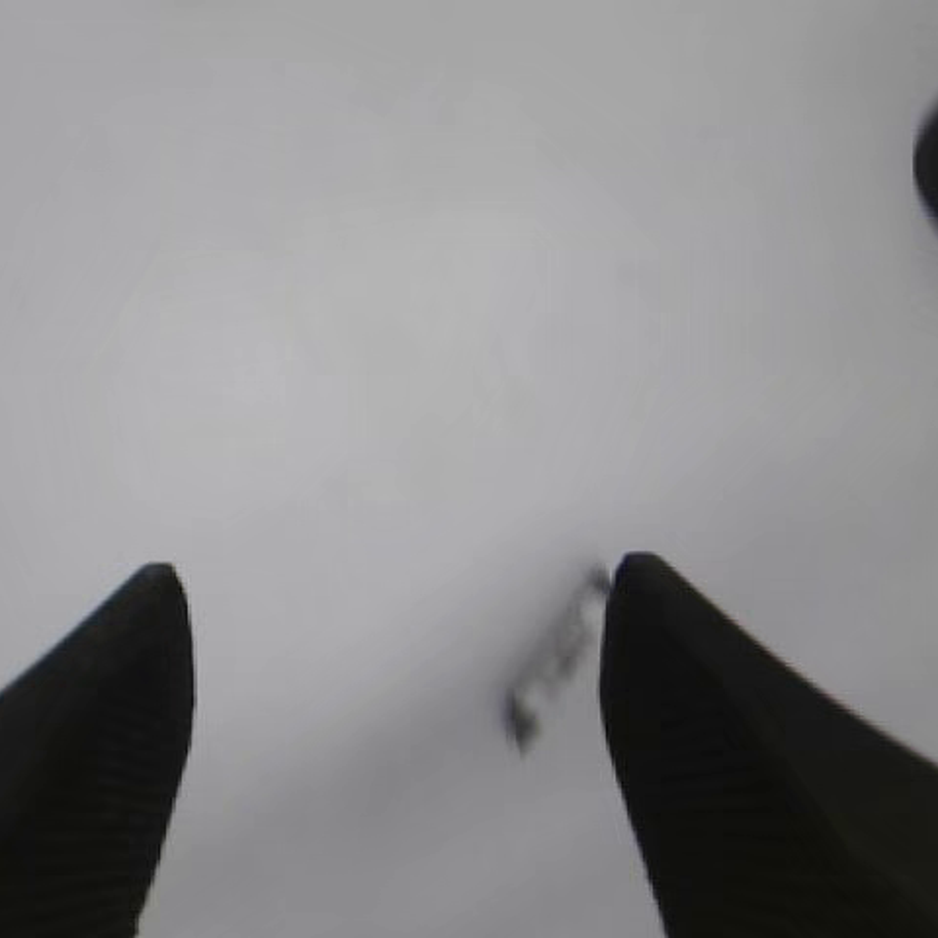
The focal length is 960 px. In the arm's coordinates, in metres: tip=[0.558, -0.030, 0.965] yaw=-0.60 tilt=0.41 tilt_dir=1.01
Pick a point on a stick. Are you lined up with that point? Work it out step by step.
Stick: pixel (557, 667)
Going straight down, the gripper lands at: (404, 500)
Gap right in the picture ≈ 0.049 m
Gap up in the picture ≈ -0.054 m
Picture right, in the arm's axes = (cos(yaw), sin(yaw)) = (cos(-0.60), sin(-0.60)) = (0.825, -0.565)
Picture up, in the arm's axes = (-sin(yaw), cos(yaw)) = (0.565, 0.825)
Move = gap right × picture right + gap up × picture up = 0.049 × (0.825, -0.565) + (-0.054) × (0.565, 0.825) = (0.010, -0.072) m
New position = tip + move = (0.558, -0.030) + (0.010, -0.072) = (0.568, -0.102) m
Distance to move = √(0.010² + (-0.072)²) = 0.073 m
Lined up (within 0.02 m)? 0.073 ≥ 0.02, so no
